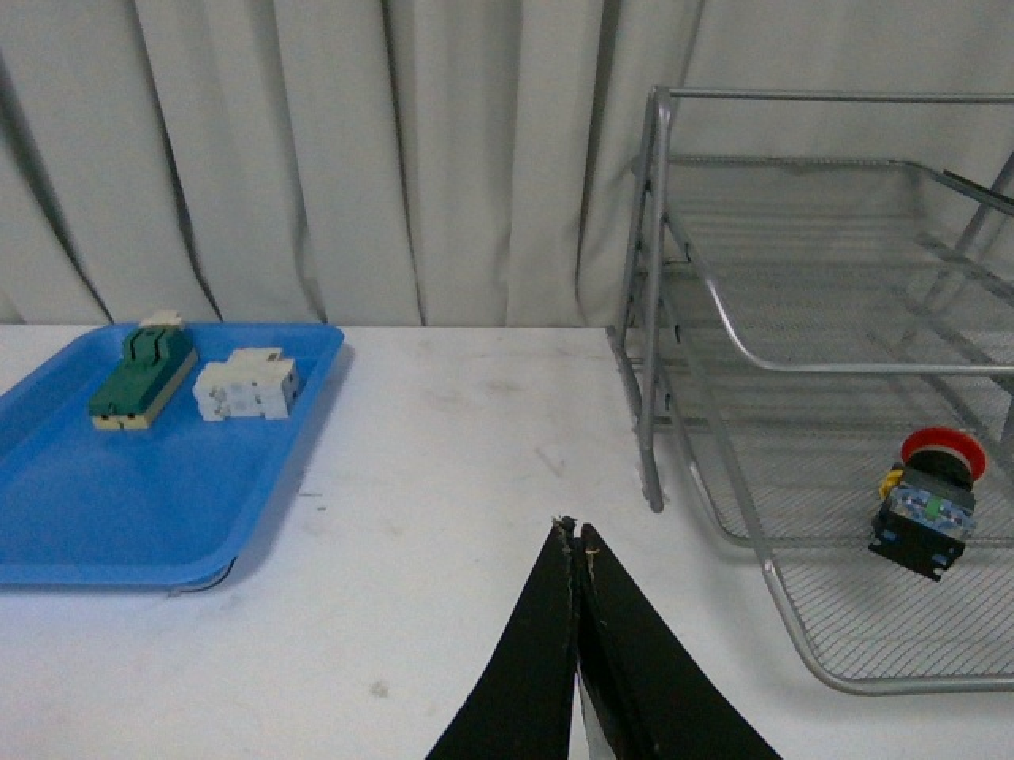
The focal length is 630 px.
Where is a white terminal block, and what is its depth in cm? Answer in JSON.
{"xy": [247, 387], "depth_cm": 54.5}
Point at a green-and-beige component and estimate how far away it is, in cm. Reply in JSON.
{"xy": [143, 372], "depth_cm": 57.3}
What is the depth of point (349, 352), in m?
0.67
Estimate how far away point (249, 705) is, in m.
0.34
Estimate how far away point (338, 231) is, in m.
0.63
